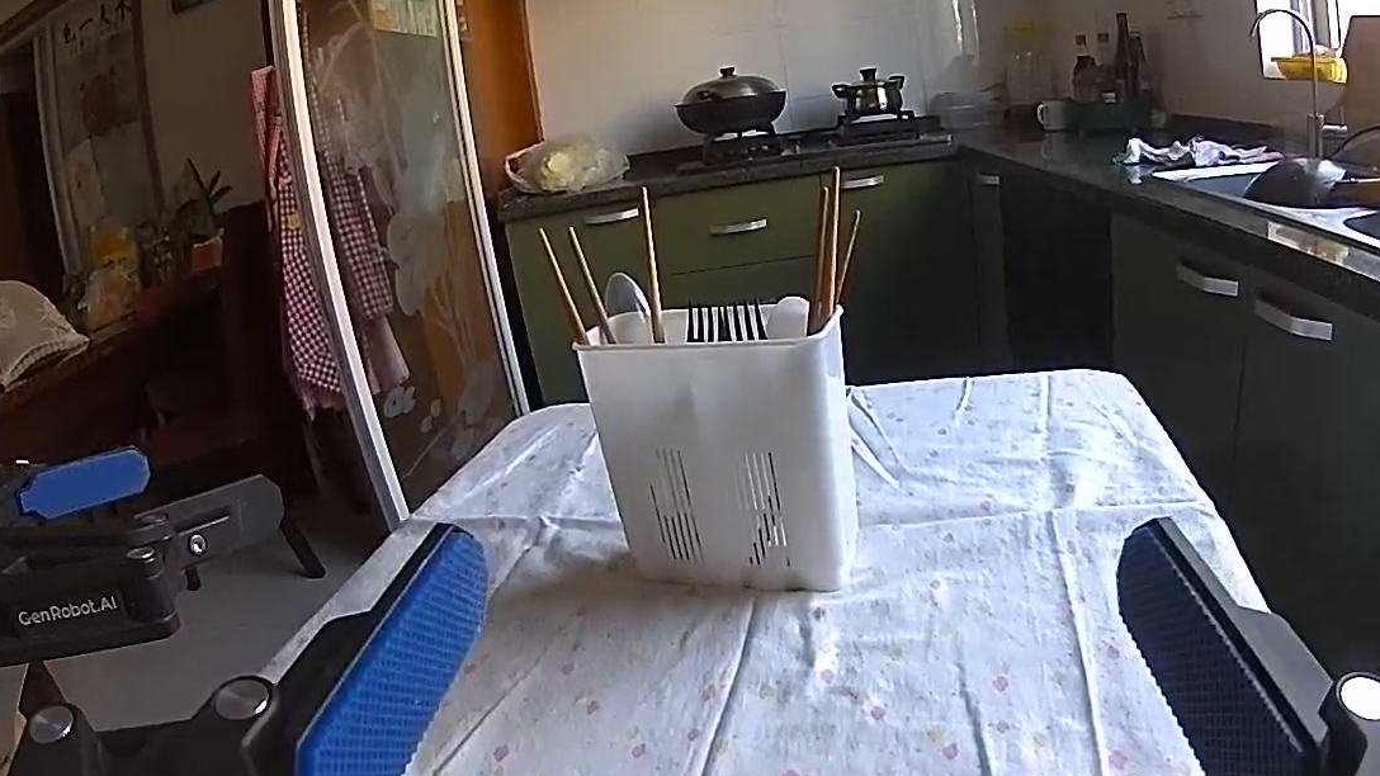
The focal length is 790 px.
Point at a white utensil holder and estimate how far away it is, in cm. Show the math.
Pixel: (724, 441)
Edges: (605, 460), (850, 443)
Size in pixels = √((850 − 605)² + (460 − 443)²) = 246 px
True size ≈ 14.0 cm
Distance from the camera = focal length × true size ÷ size in pixels = 790 × 14.0 ÷ 246 = 45.0 cm
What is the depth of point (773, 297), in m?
2.111
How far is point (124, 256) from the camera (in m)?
1.760
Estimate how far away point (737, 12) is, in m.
2.391
